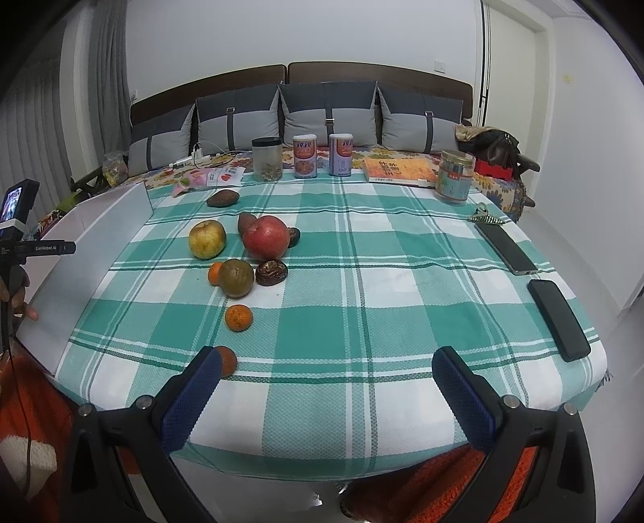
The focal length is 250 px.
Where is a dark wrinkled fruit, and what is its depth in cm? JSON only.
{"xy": [272, 273], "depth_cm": 32.1}
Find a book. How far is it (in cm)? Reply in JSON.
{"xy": [401, 170], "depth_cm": 64.1}
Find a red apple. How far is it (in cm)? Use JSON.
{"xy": [267, 237], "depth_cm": 32.7}
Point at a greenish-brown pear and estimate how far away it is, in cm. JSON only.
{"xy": [236, 278], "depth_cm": 28.7}
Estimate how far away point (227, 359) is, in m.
0.22
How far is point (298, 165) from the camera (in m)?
0.63
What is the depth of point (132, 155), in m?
1.18
